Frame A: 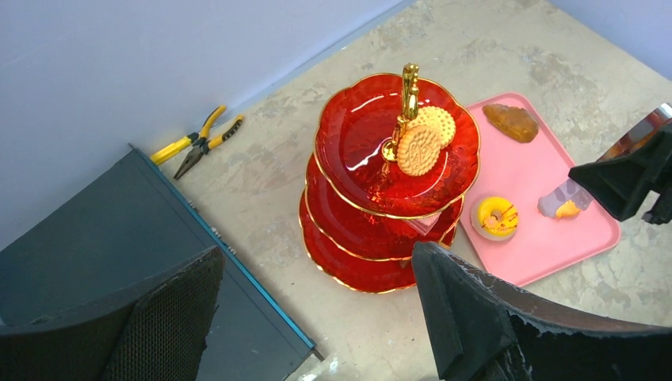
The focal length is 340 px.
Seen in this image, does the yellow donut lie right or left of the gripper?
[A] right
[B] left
A
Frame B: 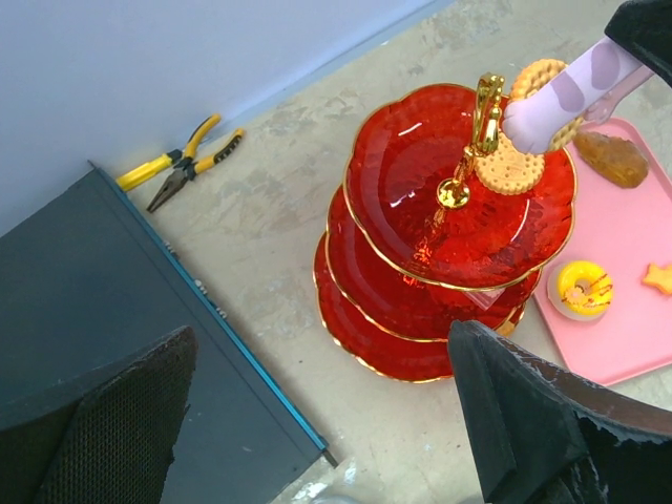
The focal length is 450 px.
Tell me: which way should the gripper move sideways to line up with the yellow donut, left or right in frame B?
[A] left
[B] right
B
